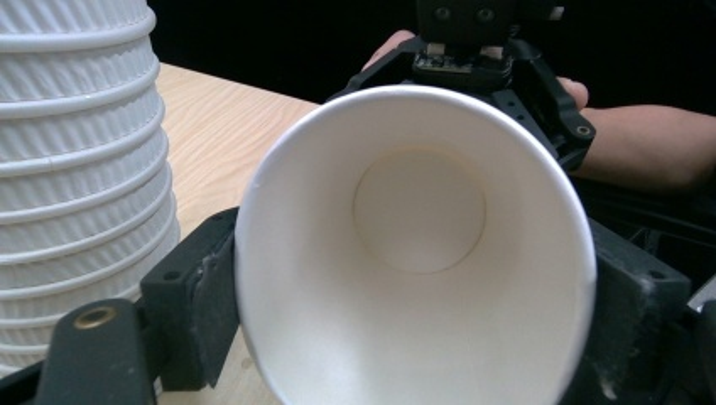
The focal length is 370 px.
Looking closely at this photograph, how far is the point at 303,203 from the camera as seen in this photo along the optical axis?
3.48 inches

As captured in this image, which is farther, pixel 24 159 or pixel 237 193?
pixel 237 193

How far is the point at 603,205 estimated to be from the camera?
1.249 feet

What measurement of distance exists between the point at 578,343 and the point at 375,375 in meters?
0.045

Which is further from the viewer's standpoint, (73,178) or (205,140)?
(205,140)

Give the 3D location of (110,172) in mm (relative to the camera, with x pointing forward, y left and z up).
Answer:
(111, 76, 9)

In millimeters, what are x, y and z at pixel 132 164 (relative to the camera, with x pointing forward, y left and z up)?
(118, 73, 12)

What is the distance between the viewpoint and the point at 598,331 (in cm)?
6.4

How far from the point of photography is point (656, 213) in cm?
36.9

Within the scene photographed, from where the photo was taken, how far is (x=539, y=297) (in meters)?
0.076

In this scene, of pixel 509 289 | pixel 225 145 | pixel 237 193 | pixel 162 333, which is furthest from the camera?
pixel 225 145

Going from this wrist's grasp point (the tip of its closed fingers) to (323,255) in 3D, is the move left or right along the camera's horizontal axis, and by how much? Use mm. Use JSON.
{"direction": "left", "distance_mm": 19}

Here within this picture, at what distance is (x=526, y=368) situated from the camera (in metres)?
0.072

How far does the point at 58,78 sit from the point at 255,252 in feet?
0.219

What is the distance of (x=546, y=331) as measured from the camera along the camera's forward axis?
0.072 metres

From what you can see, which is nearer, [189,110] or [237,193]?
[237,193]

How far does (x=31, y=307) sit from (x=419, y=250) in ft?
0.413

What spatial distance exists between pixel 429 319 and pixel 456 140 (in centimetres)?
4.7

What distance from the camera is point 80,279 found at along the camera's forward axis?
0.119m

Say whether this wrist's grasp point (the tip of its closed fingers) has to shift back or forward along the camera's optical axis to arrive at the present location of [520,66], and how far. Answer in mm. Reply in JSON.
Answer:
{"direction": "forward", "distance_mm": 64}

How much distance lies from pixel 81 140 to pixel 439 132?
3.77 inches

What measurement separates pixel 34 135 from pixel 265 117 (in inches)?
15.31

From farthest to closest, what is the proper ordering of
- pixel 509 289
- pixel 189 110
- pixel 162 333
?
pixel 189 110 > pixel 509 289 > pixel 162 333

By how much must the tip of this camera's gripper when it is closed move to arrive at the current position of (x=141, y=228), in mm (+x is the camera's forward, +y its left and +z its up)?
(18, 88, -2)

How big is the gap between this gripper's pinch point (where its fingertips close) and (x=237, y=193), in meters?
0.244

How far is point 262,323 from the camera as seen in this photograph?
81 millimetres

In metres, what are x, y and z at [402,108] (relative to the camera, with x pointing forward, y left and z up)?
(0.073, -0.009, 0.019)
